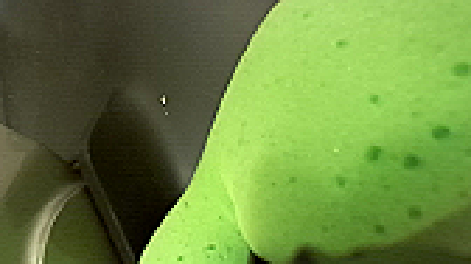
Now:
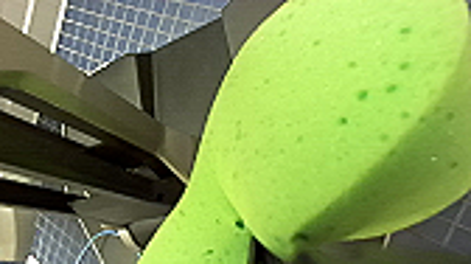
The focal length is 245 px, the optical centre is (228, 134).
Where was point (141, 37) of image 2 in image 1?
out of view
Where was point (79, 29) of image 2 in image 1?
out of view
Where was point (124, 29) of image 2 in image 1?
out of view
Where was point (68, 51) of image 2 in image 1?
out of view
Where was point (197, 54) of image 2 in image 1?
out of view
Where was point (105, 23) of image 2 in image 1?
out of view
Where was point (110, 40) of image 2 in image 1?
out of view
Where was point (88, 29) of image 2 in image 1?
out of view
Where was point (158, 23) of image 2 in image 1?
out of view
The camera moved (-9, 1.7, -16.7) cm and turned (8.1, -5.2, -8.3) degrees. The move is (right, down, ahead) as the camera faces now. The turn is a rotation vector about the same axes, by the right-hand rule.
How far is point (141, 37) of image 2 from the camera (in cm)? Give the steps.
Same point in image 1: out of view, so can't triangulate
Estimated depth ≈ 81.5 cm
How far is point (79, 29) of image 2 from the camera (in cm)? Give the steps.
Same point in image 1: out of view, so can't triangulate
Estimated depth ≈ 91.3 cm
